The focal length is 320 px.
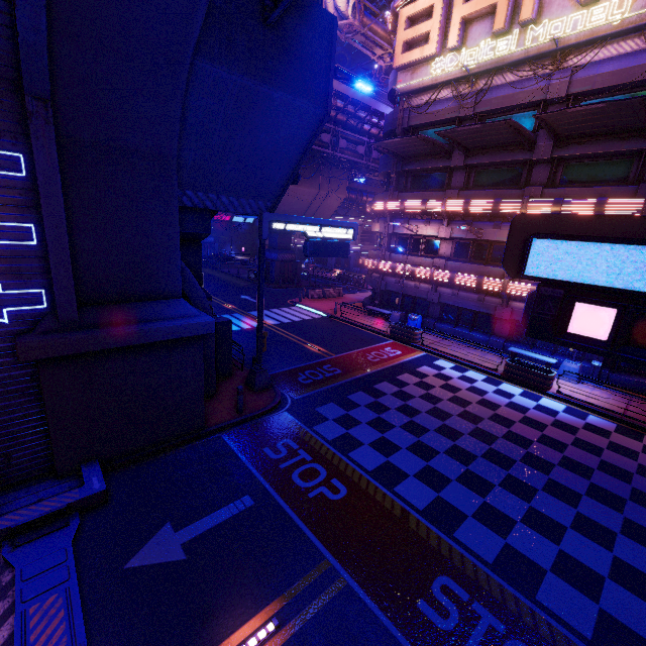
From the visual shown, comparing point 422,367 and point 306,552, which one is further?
point 422,367

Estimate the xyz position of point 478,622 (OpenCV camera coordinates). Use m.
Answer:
(3.01, 5.77, 6.23)

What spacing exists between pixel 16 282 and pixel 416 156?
960 inches

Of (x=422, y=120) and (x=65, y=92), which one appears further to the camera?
(x=422, y=120)

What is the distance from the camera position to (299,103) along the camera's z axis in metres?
10.3

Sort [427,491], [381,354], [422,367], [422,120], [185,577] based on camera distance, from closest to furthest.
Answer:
[185,577] → [427,491] → [422,367] → [381,354] → [422,120]

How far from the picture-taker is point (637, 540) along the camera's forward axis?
8320 mm

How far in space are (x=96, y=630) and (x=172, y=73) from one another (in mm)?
11188

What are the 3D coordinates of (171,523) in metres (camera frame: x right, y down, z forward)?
(-3.62, 4.78, 7.71)

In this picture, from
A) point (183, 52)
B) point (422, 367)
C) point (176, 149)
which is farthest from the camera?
point (422, 367)

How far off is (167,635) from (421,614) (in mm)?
4688

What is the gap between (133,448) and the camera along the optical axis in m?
9.51

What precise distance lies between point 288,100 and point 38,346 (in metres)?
9.58

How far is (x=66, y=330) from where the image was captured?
7.70 meters

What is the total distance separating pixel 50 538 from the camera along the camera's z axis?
7008 millimetres

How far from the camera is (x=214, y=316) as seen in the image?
15.0 m

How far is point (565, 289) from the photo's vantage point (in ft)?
13.7

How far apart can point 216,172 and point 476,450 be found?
1337 centimetres

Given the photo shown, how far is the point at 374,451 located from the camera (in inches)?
428

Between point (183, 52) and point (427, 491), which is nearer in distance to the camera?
point (183, 52)

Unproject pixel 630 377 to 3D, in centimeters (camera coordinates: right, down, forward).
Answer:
(1615, 284, 1697)

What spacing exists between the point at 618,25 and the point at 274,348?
22.7 m

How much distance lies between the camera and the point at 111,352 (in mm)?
8461
